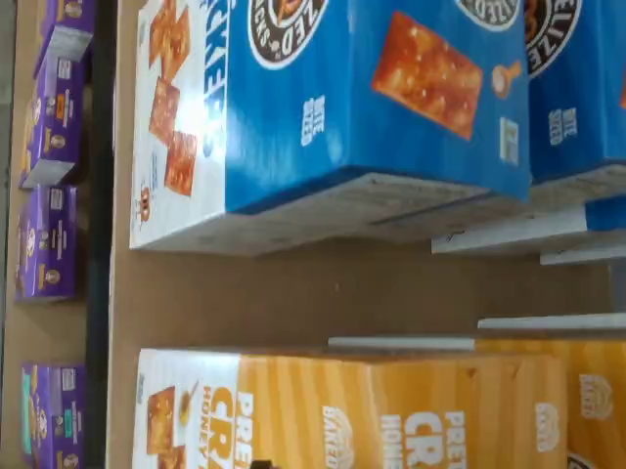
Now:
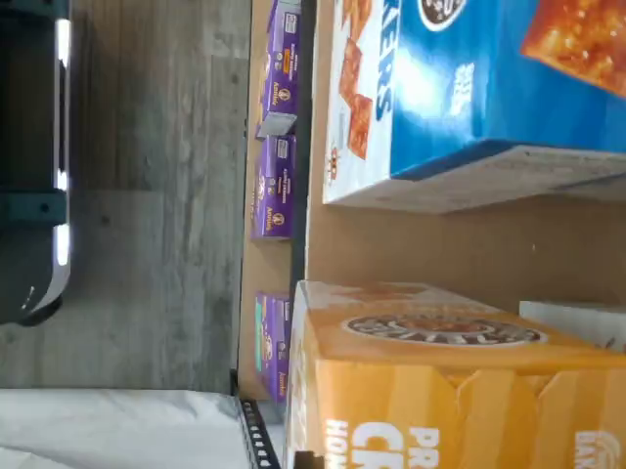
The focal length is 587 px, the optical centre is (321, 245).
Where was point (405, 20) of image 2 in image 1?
[235, 59]
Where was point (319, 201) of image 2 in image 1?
[125, 246]
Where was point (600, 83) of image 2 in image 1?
[436, 118]
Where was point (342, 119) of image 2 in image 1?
[156, 158]
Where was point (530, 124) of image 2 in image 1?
[383, 152]
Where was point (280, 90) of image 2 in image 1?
[53, 136]
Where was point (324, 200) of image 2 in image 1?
[131, 245]
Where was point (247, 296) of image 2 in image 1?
[11, 369]
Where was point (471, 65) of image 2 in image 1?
[321, 99]
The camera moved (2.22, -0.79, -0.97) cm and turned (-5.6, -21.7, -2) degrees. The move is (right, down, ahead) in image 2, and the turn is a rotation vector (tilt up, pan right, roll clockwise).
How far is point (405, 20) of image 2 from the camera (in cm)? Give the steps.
Match in image 1: (235, 59)
Lens distortion: small
Without the rotation = (235, 59) rotated by (5.6, 21.7, 2) degrees = (470, -10)
Parallax in x = 470 − 405 = 65 px
Pixels from centre = 470 − 321 = 149 px
Depth = (focal length × move right − pixels from centre × move ahead) ÷ parallax = (587 × 2.22 − 149 × (-0.97)) ÷ 65 = (1303.14 − (-144.53)) ÷ 65 = 1447.67 ÷ 65 = 22.3 cm
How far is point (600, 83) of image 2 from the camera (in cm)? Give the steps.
Match in image 1: (436, 118)
Lens distortion: small
Without the rotation = (436, 118) rotated by (5.6, 21.7, 2) degrees = (714, 37)
Parallax in x = 714 − 600 = 114 px
Pixels from centre = 714 − 321 = 393 px
Depth = (focal length × move right − pixels from centre × move ahead) ÷ parallax = (587 × 2.22 − 393 × (-0.97)) ÷ 114 = (1303.14 − (-381.21)) ÷ 114 = 1684.35 ÷ 114 = 14.8 cm
